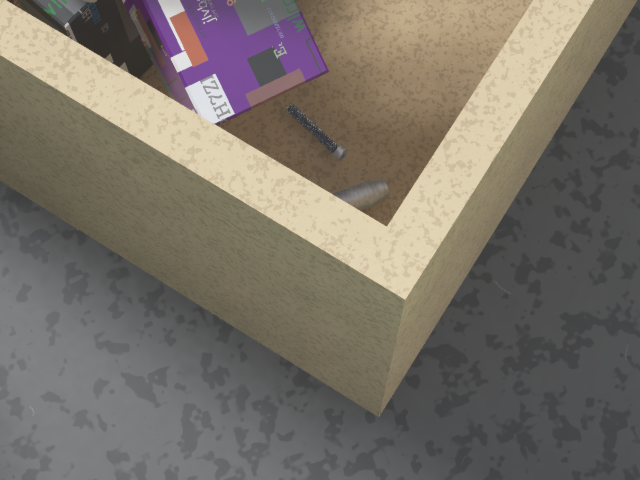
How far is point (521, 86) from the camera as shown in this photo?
293 mm

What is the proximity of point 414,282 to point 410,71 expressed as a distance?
210mm

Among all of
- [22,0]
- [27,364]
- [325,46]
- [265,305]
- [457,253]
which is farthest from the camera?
[325,46]

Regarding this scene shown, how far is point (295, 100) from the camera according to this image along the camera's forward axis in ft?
1.55

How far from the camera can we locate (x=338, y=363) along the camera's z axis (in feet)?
1.29

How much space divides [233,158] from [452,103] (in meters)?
0.20

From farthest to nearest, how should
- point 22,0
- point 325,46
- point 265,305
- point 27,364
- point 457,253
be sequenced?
1. point 325,46
2. point 27,364
3. point 22,0
4. point 265,305
5. point 457,253

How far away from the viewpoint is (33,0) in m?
0.41

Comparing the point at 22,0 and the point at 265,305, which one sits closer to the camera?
the point at 265,305

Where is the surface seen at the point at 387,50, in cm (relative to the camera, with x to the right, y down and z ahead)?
(2.6, -7.2, 47.8)

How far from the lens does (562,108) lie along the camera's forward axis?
0.43 metres

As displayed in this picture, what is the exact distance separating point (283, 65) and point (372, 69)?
108mm

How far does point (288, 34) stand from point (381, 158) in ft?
0.34

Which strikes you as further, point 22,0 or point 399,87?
point 399,87

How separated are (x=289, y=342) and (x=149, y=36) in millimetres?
109

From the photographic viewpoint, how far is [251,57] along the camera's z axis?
1.217 ft

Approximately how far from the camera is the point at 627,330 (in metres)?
0.45

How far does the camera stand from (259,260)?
0.33m

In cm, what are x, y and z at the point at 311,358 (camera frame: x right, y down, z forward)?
(-0.3, 3.9, 41.5)

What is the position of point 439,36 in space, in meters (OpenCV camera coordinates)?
(0.046, -0.078, 0.480)

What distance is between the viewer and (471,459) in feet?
1.43

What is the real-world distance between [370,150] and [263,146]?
0.131 feet

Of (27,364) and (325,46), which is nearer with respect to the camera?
(27,364)
